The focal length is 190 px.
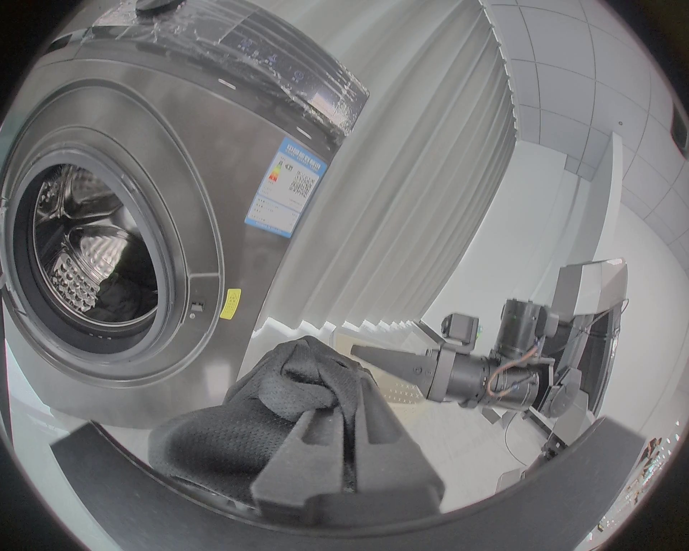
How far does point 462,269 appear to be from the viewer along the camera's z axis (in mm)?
2018

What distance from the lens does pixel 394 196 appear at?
898 mm

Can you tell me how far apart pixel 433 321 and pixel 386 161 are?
200.8 centimetres

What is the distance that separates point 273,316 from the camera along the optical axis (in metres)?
0.963

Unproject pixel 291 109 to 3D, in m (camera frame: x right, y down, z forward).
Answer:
(-0.057, -0.181, 0.158)

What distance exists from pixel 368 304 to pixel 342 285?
38.1 cm

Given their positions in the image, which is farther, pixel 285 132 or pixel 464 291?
pixel 464 291

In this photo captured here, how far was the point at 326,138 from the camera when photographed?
0.650 ft

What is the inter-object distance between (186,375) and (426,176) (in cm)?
126.3

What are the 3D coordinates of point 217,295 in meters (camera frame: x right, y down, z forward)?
(-0.178, 0.029, 0.230)

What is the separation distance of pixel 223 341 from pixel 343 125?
0.366 meters

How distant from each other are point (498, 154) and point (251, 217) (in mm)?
2346

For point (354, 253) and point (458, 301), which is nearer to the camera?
point (354, 253)

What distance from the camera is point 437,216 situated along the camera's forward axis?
1218mm

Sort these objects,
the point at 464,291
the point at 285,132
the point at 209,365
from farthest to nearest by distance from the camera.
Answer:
the point at 464,291 → the point at 209,365 → the point at 285,132

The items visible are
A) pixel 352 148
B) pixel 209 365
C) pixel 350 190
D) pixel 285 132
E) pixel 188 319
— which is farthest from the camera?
pixel 350 190

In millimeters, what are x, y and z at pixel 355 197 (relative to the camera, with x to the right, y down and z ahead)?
(50, -342, 790)

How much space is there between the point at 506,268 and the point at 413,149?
1.828 m

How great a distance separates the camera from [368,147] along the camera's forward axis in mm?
717

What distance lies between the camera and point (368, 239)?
95.4cm

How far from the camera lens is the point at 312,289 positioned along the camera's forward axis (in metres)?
0.917

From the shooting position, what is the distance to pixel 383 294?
1.405 metres
